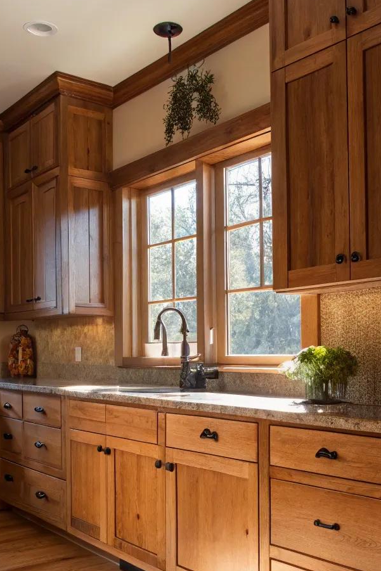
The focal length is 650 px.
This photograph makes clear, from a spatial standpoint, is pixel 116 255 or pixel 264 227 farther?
pixel 116 255

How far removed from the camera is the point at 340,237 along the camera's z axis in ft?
7.59

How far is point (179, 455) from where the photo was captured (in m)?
2.63

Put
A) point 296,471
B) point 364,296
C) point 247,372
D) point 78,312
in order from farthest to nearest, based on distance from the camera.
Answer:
1. point 78,312
2. point 247,372
3. point 364,296
4. point 296,471

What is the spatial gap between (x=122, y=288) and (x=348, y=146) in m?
2.09

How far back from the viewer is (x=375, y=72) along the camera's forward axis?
7.48 ft

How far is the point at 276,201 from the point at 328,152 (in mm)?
273

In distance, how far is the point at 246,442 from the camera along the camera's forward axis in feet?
7.58

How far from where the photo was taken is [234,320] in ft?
11.1

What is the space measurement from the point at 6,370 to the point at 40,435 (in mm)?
1481

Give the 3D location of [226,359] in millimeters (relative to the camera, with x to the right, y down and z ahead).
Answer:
(186, 391, 3378)

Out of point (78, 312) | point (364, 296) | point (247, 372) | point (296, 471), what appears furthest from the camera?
point (78, 312)

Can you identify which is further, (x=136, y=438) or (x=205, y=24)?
(x=205, y=24)

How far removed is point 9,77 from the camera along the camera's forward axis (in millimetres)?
4194

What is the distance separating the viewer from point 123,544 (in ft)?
9.72

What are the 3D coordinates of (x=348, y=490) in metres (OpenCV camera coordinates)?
(0.48, 0.62, 1.93)

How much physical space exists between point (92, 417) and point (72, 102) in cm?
207

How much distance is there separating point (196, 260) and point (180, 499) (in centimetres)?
139

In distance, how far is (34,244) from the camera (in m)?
4.44

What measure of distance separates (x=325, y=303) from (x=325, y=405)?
1.73 ft

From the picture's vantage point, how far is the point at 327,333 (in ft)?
8.79

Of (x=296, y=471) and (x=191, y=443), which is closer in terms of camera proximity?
(x=296, y=471)

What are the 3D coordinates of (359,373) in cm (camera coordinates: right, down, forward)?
(66, 34, 251)
